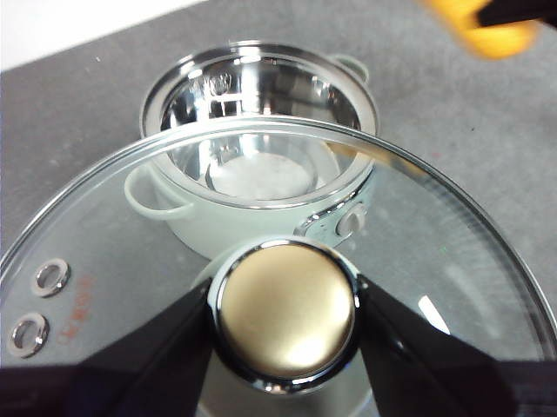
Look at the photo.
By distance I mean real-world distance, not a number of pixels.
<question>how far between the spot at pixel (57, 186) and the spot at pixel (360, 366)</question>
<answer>49.7 cm</answer>
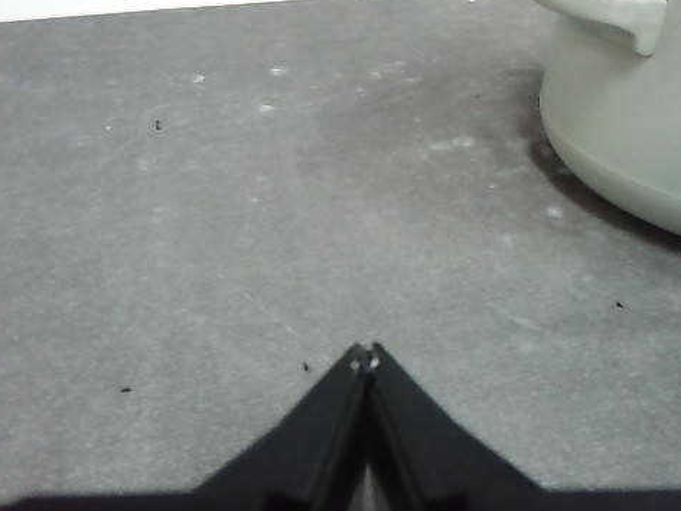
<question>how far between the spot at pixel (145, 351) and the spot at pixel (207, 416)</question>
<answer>4.8 cm</answer>
